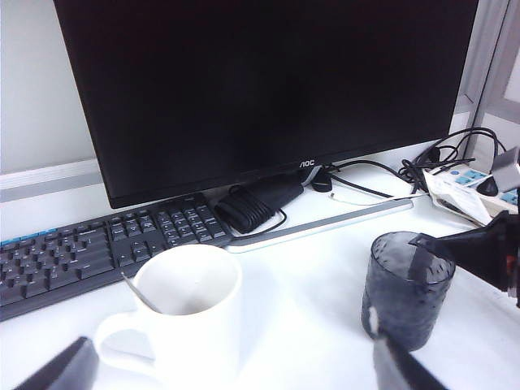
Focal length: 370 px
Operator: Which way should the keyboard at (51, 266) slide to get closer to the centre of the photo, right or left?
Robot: right
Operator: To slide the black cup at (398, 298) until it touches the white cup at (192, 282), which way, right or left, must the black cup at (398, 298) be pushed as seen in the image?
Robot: left
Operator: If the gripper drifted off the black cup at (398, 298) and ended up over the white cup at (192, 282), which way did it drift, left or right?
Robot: left
